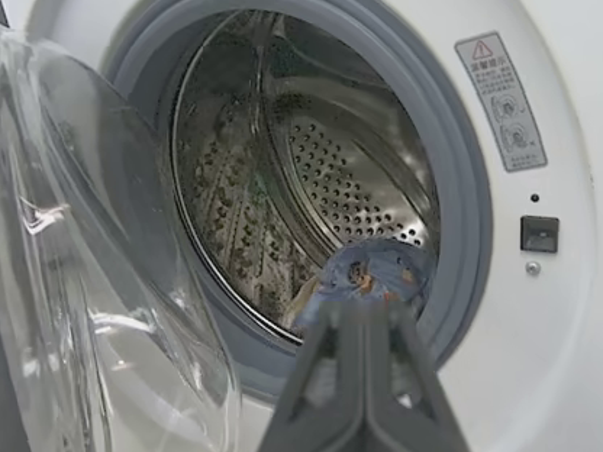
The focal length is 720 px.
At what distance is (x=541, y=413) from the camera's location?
0.421 m

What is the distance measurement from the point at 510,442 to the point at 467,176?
17.2cm

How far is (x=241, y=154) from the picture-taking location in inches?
32.08

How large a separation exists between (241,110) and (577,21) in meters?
0.514

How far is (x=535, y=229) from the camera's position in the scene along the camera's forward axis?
15.72 inches

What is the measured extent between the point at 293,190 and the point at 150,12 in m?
0.379

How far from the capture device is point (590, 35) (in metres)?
0.337

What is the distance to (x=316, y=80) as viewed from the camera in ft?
2.499

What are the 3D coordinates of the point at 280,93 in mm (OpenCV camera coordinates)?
(-22, -154, 816)

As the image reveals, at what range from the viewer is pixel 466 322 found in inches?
17.54

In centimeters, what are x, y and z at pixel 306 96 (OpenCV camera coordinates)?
(0.8, -14.7, 79.5)

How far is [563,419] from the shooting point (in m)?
0.410

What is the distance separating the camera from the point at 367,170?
0.784 metres

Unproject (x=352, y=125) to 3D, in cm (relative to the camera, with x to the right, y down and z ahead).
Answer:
(5.9, -11.2, 77.6)

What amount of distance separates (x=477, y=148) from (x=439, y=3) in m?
0.085

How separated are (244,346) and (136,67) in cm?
22.5

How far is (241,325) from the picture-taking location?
1.902ft

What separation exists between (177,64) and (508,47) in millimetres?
270
